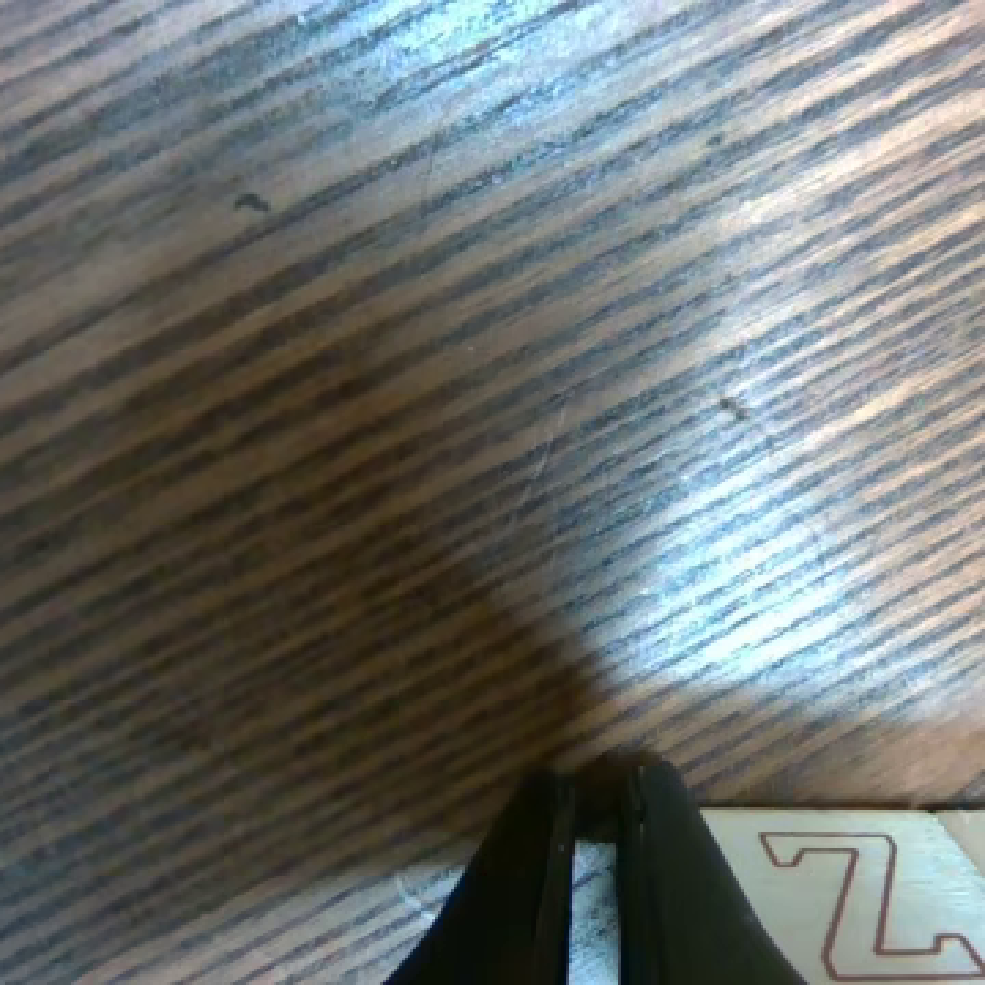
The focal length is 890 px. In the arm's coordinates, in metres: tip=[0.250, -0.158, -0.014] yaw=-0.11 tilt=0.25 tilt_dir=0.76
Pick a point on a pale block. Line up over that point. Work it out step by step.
Pale block: at (876, 904)
Spot straight below the gripper: (567, 804)
Error right in the image ≈ 0.029 m
Error up in the image ≈ -0.004 m
Image right, in the arm's axes = (cos(yaw), sin(yaw)) = (cos(-0.11), sin(-0.11)) = (0.994, -0.110)
Image up, in the arm's axes = (-sin(yaw), cos(yaw)) = (0.110, 0.994)
Move = error right × image right + error up × image up = 0.029 × (0.994, -0.110) + (-0.004) × (0.110, 0.994) = (0.028, -0.007) m
Goal = tip + move = (0.250, -0.158) + (0.028, -0.007) = (0.278, -0.165) m
Length of the move = √(0.028² + (-0.007)²) = 0.029 m
Lined up before moving (within 0.02 m)? 0.029 ≥ 0.02, so no
